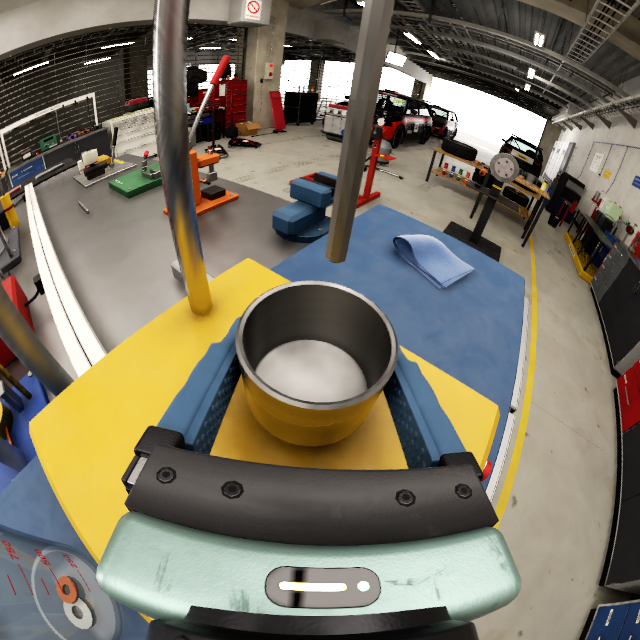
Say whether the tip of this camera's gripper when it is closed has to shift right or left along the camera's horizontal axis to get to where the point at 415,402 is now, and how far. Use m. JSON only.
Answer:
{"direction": "right", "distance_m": 0.040}

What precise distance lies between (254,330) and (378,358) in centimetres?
6.4

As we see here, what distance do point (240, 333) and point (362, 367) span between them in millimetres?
79

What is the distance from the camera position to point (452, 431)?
8.6cm

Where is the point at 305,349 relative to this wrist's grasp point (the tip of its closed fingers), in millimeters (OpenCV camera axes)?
(-6, 9, 7)

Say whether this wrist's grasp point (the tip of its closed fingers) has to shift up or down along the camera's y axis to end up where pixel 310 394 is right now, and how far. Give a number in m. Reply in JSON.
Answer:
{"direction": "down", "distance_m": 0.032}

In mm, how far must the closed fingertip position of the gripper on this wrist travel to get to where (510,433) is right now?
257

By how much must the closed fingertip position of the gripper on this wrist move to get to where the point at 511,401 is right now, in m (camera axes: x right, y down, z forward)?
(0.232, 0.088, 0.107)

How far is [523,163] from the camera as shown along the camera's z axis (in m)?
7.603

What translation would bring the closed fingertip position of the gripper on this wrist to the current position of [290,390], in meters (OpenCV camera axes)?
(-0.013, 0.030, -0.014)

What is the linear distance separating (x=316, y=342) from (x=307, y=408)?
0.082 metres

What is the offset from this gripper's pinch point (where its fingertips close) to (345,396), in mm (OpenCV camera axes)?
(18, 34, -13)

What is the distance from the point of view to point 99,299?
48.1cm

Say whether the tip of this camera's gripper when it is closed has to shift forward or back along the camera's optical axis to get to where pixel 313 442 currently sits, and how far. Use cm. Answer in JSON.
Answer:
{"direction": "back", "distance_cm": 4.0}

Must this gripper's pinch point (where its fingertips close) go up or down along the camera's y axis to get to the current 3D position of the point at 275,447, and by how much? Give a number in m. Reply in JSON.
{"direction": "down", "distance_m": 0.063}

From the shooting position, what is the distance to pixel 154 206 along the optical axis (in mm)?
777

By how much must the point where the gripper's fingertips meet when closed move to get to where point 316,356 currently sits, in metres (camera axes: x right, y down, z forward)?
(0.001, 0.013, 0.004)

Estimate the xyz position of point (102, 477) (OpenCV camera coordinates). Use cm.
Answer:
(-12.8, 9.3, 11.3)

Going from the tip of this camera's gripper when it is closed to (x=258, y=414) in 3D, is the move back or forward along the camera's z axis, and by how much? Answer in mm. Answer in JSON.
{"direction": "back", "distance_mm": 40}

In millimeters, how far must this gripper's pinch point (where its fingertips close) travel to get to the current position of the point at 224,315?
83
